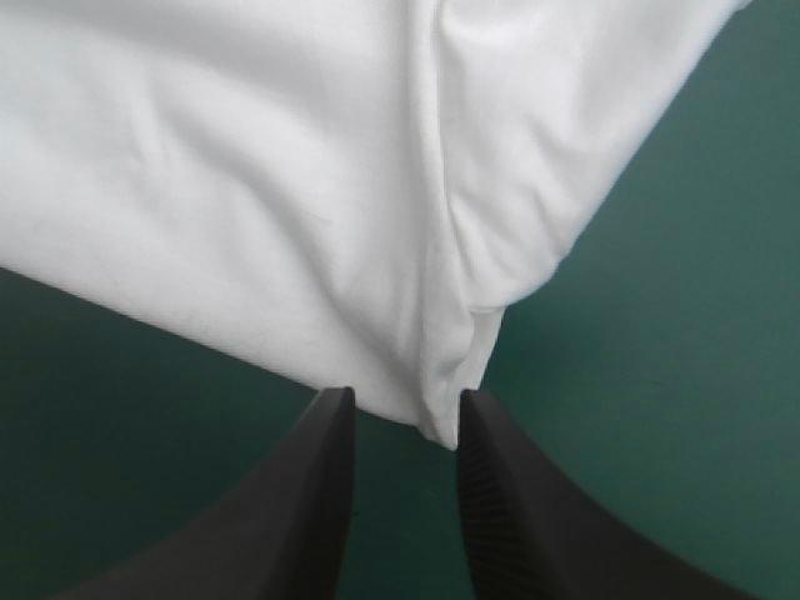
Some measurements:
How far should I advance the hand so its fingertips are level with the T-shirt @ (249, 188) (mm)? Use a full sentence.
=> In the gripper's forward direction, the gap from the tips to the T-shirt @ (249, 188) measures 84 millimetres.
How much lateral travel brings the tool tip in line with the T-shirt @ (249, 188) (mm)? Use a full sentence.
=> The left/right displacement of the T-shirt @ (249, 188) relative to the tool tip is 48 millimetres left.
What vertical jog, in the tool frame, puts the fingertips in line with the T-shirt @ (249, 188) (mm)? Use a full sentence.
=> In the gripper's frame, the T-shirt @ (249, 188) sits relative to its pointing line, up or down, at 30 millimetres up.
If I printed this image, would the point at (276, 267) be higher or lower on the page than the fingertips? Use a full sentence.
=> In the image, the point at (276, 267) appears higher than the fingertips.
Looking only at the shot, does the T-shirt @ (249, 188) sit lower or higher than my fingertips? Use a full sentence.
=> In the shot, the T-shirt @ (249, 188) appears higher than the fingertips.
